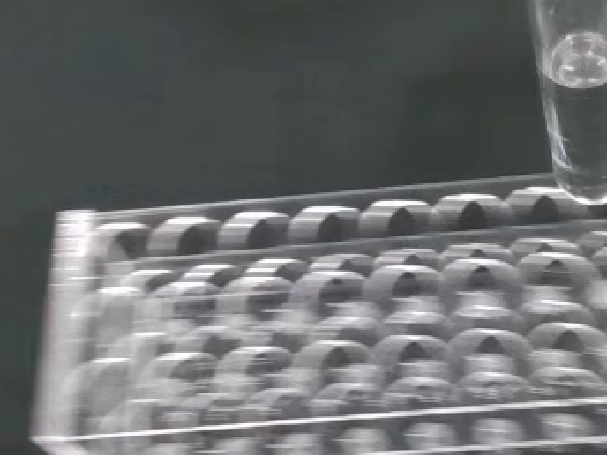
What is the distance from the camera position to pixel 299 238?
43.4 centimetres

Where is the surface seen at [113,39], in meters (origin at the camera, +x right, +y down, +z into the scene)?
(-0.089, -0.089, 0.513)

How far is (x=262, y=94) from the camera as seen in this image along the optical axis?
19.05 inches

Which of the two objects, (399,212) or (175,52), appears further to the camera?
(175,52)

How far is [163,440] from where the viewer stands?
15.86 inches

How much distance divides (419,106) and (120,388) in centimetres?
17.5

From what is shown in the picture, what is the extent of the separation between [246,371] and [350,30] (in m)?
0.17

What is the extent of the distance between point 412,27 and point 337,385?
177 mm

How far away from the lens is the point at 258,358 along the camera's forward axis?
16.34 inches

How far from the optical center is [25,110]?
500 mm

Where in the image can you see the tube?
[584,34]

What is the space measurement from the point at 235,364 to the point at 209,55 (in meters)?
0.16

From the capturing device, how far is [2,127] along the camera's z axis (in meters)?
0.50

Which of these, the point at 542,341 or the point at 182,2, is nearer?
the point at 542,341

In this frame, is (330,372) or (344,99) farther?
(344,99)

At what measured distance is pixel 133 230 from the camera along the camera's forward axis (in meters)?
0.40

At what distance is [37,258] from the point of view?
0.46 meters

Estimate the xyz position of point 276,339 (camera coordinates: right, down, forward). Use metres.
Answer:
(-0.010, 0.043, 0.418)
